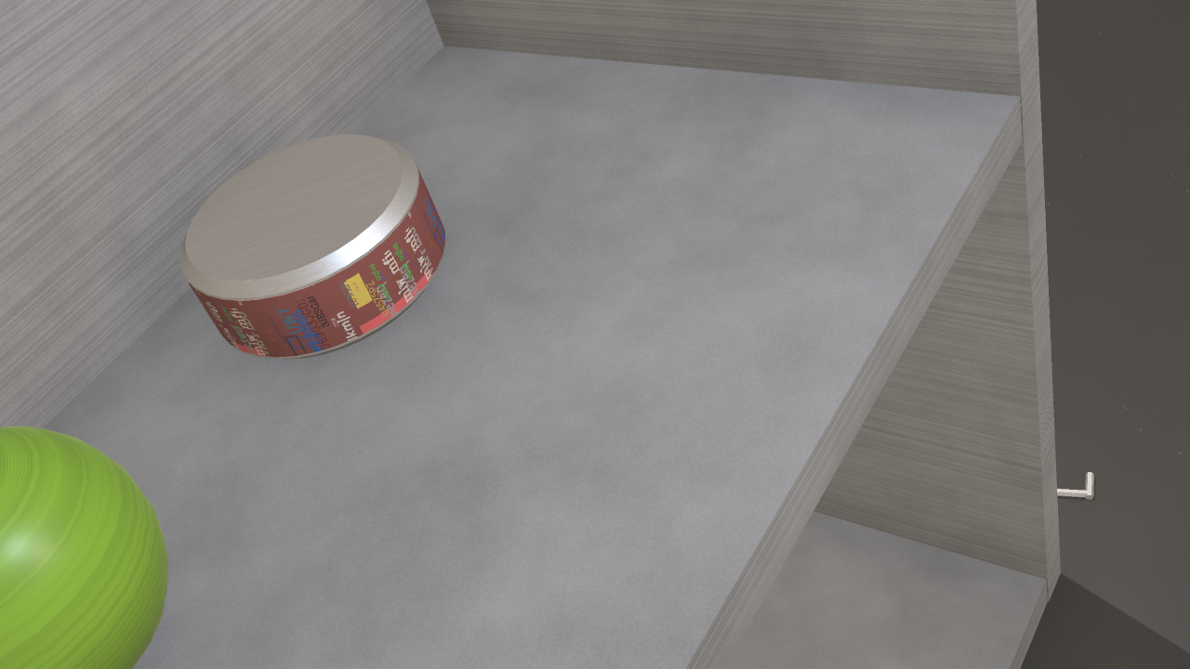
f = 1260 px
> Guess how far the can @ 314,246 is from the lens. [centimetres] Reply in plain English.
It's roughly 40 centimeters from the lens.
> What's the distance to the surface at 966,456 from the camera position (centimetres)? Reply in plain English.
I'd estimate 56 centimeters.
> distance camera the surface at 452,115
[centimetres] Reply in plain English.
It's 50 centimeters away.
